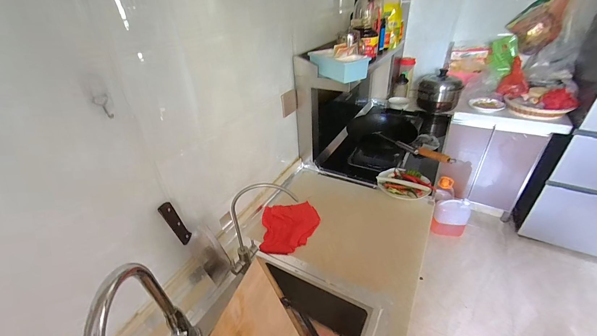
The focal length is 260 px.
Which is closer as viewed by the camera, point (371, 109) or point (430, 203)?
point (430, 203)

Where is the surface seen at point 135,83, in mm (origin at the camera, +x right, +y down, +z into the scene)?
(-327, -169, 520)

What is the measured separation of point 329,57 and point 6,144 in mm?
829

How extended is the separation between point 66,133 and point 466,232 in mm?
1931

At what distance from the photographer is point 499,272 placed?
1489mm

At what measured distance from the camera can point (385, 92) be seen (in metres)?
1.663

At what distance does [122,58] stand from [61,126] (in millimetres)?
161

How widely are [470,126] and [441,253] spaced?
2.638 feet

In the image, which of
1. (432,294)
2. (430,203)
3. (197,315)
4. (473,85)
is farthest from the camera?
(473,85)

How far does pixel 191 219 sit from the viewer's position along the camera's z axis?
0.709m

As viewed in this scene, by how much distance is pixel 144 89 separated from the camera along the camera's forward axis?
21.22 inches

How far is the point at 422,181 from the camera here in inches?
39.26

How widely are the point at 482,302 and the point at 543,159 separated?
83.4 centimetres

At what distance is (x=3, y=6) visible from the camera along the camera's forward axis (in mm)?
354

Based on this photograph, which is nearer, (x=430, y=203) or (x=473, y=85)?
(x=430, y=203)

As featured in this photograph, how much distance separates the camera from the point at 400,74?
168.1 cm

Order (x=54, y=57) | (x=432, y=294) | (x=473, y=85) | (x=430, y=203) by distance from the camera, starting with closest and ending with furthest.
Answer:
(x=54, y=57)
(x=430, y=203)
(x=432, y=294)
(x=473, y=85)

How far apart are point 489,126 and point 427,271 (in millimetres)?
935

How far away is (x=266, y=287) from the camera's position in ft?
1.547

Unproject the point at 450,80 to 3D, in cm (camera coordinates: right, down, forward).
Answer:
(91.9, -52.9, 157.3)

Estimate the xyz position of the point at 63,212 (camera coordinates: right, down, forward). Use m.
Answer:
(-0.450, 0.085, 0.497)

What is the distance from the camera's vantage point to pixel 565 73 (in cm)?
146.5

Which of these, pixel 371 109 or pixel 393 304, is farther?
pixel 371 109
